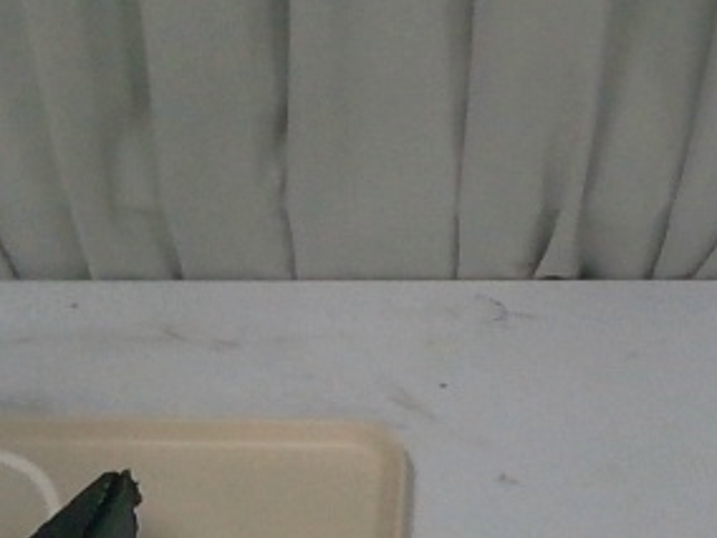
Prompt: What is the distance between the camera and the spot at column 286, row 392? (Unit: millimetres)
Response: 530 millimetres

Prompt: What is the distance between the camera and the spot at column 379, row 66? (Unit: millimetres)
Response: 524 millimetres

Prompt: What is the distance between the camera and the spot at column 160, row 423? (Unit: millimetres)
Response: 502 millimetres

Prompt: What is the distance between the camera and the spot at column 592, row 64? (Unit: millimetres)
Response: 499 millimetres

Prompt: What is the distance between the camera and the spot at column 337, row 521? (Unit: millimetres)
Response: 448 millimetres

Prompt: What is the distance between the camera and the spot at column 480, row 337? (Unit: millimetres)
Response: 563 millimetres

